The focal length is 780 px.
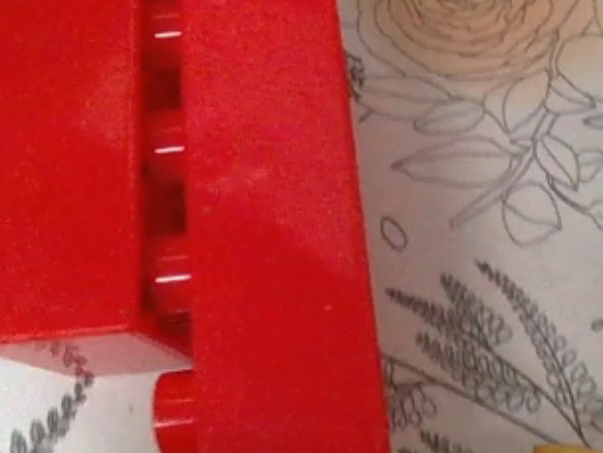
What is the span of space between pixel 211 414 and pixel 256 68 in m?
0.039

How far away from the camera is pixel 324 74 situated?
89mm

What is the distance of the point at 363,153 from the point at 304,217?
3.8 cm

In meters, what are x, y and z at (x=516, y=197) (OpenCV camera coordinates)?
(0.032, -0.004, 0.114)

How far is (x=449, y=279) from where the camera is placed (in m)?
0.112

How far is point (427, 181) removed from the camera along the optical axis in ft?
0.383

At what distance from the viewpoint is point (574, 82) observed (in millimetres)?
119

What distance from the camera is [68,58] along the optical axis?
9.2 cm

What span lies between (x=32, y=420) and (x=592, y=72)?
9.8 centimetres

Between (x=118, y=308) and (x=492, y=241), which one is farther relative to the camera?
(x=492, y=241)

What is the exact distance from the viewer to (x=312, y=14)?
92 mm

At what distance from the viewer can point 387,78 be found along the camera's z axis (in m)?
0.122

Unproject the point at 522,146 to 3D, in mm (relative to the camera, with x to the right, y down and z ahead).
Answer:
(34, -12, 116)

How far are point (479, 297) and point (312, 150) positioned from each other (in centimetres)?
3.9

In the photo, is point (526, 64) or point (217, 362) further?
point (526, 64)

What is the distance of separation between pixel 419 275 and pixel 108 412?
4.8cm

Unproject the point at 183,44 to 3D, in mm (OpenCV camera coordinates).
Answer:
(-14, -22, 92)

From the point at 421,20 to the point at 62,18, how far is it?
0.058 m

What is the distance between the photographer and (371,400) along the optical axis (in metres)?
0.078

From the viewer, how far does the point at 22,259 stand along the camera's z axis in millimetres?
85
